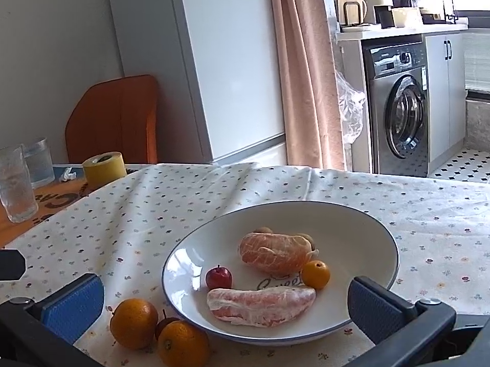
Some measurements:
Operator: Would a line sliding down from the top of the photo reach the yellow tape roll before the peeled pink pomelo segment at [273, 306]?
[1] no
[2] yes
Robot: [2] yes
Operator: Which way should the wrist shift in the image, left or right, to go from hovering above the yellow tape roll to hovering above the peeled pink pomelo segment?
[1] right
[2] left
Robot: [1] right
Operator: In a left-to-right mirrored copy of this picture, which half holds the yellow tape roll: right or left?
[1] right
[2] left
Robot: [1] right
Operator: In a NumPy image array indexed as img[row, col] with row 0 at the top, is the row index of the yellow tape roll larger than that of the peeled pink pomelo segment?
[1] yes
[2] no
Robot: [2] no
